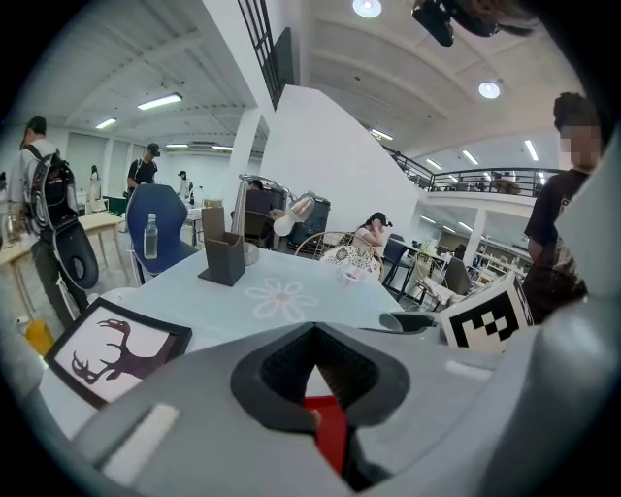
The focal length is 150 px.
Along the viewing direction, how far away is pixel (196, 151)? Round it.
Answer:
I'd say 390cm.
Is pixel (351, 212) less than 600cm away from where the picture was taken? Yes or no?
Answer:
Yes
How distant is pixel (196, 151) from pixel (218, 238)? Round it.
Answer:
I'd say 638cm.
